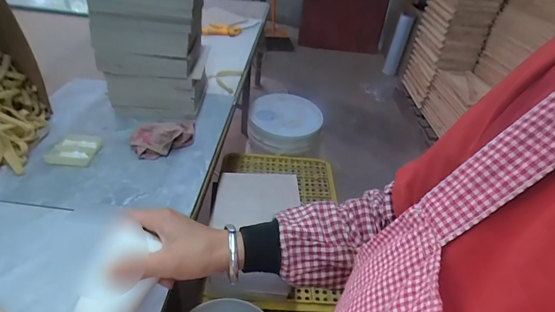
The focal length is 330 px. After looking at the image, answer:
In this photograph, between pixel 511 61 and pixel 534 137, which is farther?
pixel 511 61

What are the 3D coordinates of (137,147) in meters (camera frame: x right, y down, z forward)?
(-0.258, -0.016, 0.608)

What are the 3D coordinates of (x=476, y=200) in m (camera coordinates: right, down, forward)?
(0.110, 0.025, 0.181)

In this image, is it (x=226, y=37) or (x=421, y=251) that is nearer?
(x=421, y=251)

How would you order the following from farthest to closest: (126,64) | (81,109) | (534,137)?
(81,109) > (126,64) > (534,137)

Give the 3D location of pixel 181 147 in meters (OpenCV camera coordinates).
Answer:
(-0.185, -0.017, 0.638)

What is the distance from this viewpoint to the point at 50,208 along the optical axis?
0.503 metres

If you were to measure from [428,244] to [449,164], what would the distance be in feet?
0.266

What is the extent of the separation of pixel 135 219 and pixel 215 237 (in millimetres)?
94

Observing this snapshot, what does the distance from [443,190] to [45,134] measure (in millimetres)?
725

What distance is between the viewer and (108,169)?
22.88 inches

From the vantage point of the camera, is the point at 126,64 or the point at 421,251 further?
the point at 126,64

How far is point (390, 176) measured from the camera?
170.9 cm

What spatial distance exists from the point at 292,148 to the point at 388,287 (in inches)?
43.34

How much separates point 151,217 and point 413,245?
26.8 cm

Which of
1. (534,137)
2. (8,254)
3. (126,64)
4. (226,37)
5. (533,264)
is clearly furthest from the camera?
(226,37)

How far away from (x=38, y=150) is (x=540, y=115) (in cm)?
74.2

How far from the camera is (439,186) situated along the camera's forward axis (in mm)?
201

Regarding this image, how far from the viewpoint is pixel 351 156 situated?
174.7 centimetres

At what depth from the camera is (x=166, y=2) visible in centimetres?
55.7

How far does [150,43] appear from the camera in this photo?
0.608 m

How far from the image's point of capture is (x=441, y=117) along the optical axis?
168.1cm

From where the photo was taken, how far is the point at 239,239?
1.180ft
